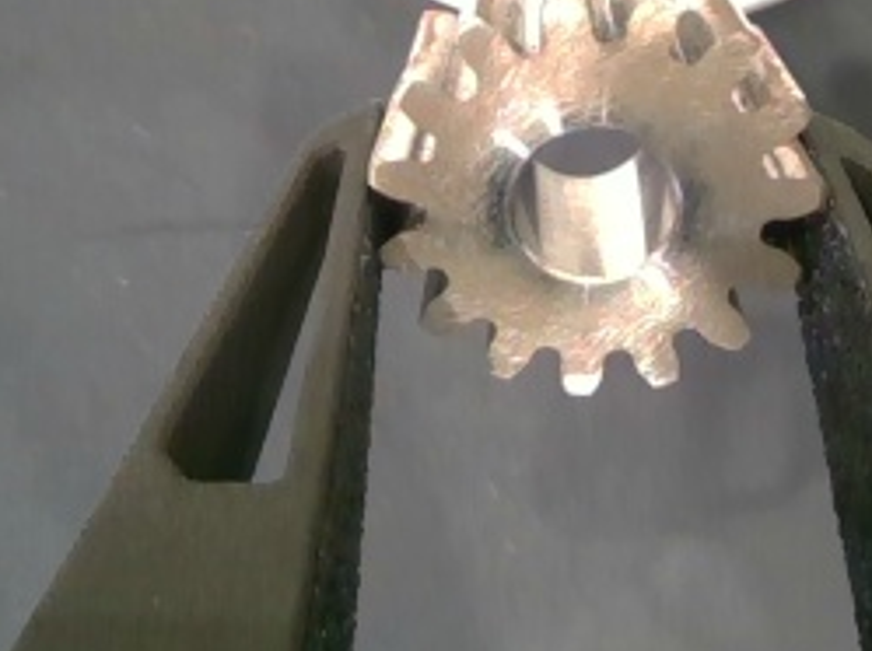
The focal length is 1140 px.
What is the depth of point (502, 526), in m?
0.229
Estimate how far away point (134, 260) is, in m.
0.205
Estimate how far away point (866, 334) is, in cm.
9.4
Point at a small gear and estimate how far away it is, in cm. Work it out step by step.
Location: (593, 257)
Edge pixels: (406, 204), (795, 134)
Size in the image = sqrt((795 - 406)**2 + (204 - 134)**2) = 395 px
Physical size ~ 3.6 cm
Distance = focal length * physical size / size in the image = 1140 * 3.6 / 395 = 10.4 cm
